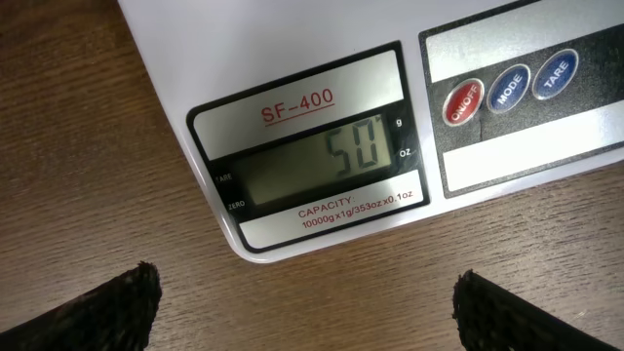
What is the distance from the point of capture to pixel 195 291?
0.450 feet

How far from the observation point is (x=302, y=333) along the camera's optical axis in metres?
0.144

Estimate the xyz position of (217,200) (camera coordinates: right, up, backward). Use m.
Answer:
(-0.032, -0.008, -0.107)

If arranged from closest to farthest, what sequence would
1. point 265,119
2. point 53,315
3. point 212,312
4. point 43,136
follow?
point 53,315 < point 265,119 < point 43,136 < point 212,312

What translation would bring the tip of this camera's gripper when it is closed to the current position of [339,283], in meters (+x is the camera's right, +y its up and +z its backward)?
(0.013, -0.013, -0.042)

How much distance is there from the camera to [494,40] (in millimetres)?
93

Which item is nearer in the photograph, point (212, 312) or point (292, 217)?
point (292, 217)

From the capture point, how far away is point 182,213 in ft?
0.420

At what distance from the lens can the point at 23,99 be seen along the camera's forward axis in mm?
116

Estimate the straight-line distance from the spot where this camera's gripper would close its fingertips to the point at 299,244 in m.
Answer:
0.022

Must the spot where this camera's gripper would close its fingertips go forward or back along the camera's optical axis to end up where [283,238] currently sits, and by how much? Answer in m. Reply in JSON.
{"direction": "forward", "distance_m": 0.019}

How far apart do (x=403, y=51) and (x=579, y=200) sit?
0.102 meters

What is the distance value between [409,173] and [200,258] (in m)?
0.091

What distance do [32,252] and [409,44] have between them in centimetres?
16.7

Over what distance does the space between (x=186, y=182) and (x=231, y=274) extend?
0.044m

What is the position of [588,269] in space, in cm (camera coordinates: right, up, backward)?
(12.1, -4.1, -13.7)

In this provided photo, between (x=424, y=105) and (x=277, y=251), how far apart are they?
71 mm

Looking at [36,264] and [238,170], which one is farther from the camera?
[36,264]

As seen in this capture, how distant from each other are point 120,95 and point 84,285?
0.278 feet

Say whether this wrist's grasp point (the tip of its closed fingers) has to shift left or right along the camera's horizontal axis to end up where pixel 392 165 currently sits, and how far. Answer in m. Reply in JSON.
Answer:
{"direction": "right", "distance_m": 0.028}

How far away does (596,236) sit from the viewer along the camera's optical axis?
0.435ft

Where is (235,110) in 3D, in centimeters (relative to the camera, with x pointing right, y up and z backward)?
(-2.3, 2.0, -9.6)

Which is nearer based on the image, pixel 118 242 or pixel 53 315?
pixel 53 315

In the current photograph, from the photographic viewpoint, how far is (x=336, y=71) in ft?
0.307

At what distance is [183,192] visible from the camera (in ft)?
0.412

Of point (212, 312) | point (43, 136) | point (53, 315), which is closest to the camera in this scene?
point (53, 315)

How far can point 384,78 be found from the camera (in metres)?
0.095
